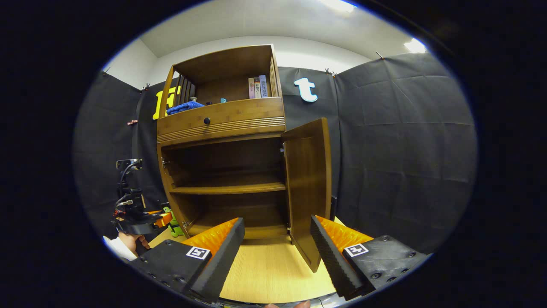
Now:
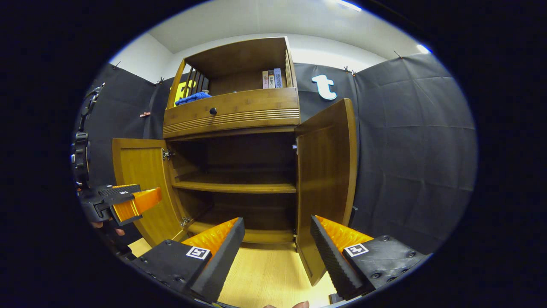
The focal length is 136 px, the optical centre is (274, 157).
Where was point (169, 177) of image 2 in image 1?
[166, 184]
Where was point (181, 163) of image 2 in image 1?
[176, 169]
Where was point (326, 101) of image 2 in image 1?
[307, 104]
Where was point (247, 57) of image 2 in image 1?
[233, 65]
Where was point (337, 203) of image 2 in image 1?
[320, 194]
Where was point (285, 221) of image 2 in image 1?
[278, 216]
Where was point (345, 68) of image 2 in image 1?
[326, 70]
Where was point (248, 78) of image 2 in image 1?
[234, 85]
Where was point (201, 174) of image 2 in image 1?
[194, 178]
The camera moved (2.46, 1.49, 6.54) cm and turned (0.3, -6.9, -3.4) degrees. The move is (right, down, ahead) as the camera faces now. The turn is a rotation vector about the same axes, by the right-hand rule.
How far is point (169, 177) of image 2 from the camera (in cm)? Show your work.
Match in image 1: (166, 184)
Lens distortion: too large to triangulate
Estimated depth ≈ 47.7 cm
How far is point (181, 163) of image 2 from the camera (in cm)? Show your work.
Match in image 1: (176, 169)
Lens distortion: too large to triangulate
Estimated depth ≈ 58.1 cm
